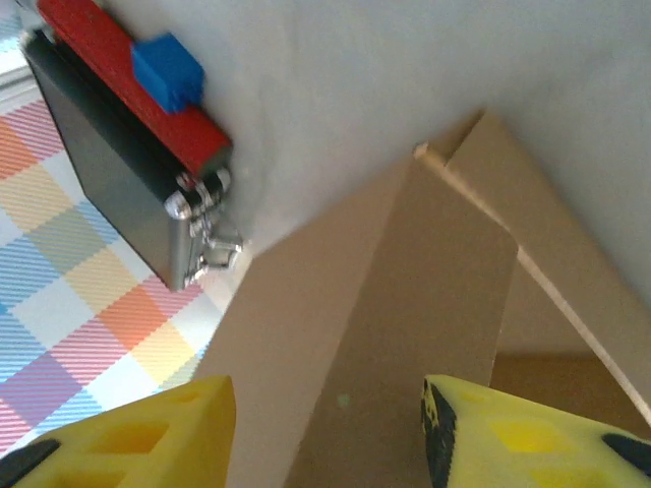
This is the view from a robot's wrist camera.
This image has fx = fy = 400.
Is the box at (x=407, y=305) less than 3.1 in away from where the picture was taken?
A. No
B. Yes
A.

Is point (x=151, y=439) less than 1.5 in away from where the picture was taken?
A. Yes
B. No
B.

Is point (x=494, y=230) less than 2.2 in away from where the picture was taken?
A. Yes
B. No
B.

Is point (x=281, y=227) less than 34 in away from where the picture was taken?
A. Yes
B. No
A.

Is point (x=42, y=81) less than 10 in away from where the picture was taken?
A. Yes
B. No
B.

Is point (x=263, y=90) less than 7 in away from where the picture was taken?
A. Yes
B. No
B.

